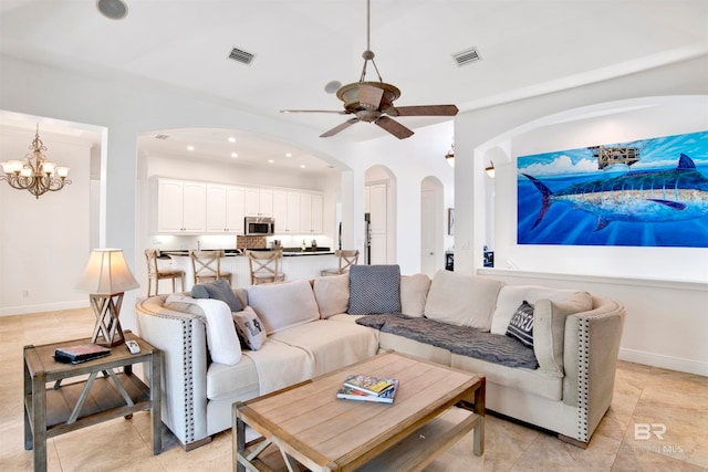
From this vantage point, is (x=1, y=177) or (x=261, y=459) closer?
(x=261, y=459)

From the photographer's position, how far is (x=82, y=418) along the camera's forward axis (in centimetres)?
206

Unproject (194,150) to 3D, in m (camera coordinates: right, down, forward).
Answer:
(-3.02, -1.61, 7.00)

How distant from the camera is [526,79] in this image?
3.87 meters

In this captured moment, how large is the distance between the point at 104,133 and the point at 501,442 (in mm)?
4323

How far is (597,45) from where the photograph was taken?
3.31m

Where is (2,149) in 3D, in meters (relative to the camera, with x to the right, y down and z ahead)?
(-5.19, -1.27, 5.47)

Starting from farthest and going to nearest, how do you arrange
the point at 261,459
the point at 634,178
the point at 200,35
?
the point at 634,178, the point at 200,35, the point at 261,459

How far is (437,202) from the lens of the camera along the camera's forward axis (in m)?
8.36

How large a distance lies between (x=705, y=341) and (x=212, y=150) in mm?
7379

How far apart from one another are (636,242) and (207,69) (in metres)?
5.08

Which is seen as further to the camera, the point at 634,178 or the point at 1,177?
the point at 1,177

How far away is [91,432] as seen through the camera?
8.03ft

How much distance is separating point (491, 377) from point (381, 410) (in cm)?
115

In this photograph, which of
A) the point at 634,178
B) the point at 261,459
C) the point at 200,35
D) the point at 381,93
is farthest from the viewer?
the point at 634,178

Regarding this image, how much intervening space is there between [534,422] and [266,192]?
710 centimetres

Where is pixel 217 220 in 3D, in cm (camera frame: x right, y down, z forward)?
(-282, -32, 764)

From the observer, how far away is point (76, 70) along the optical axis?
3.39 metres

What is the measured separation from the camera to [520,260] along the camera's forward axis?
526cm

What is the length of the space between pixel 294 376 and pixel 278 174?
6.87 metres

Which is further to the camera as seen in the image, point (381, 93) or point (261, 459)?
point (381, 93)

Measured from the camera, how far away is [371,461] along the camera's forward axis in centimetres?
177

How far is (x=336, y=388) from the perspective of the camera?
6.66ft
